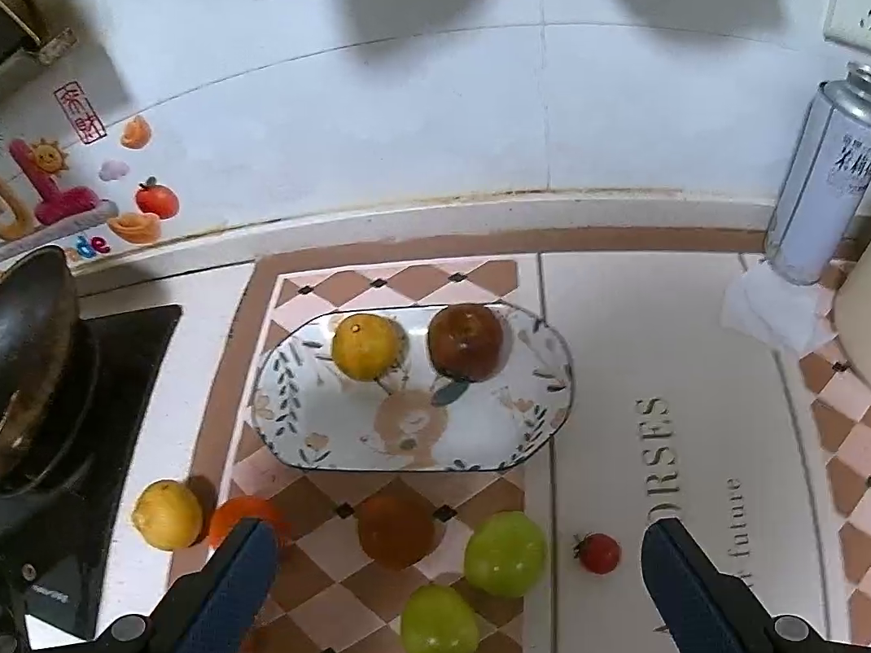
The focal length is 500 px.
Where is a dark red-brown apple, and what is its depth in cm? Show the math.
Location: (465, 342)
Opposite edges: (426, 342), (505, 342)
Span in the image = 505 − 426 = 79 px
Physical span ≈ 6.3 cm
Distance = focal length × physical span ÷ span in the image = 500 × 6.3 ÷ 79 = 39.9 cm
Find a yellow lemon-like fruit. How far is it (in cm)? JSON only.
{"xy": [167, 514], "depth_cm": 35.8}
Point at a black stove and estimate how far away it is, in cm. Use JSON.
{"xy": [128, 387], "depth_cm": 49.6}
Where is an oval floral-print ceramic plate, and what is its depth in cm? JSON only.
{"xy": [315, 435], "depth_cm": 42.7}
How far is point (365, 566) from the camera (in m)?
0.371
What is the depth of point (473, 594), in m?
0.351
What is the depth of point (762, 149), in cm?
41.0
